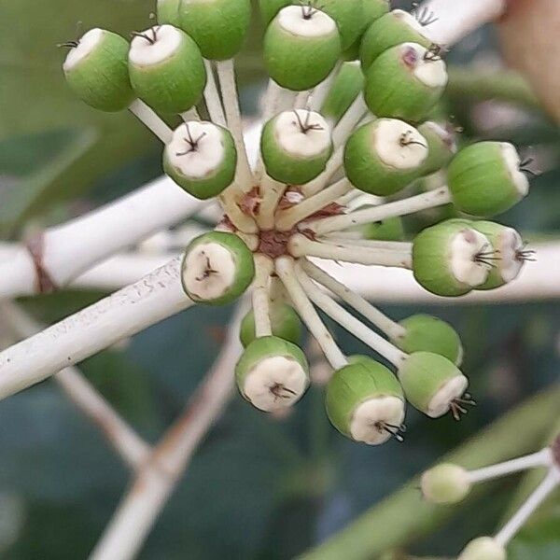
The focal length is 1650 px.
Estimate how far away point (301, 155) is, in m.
0.121
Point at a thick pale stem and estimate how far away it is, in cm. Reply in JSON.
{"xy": [383, 211], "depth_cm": 12.9}
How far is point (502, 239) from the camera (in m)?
0.125
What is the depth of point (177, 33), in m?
0.124
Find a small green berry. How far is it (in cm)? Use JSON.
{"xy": [100, 70], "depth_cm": 12.8}
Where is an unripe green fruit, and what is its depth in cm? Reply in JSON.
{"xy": [167, 69], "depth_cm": 12.4}
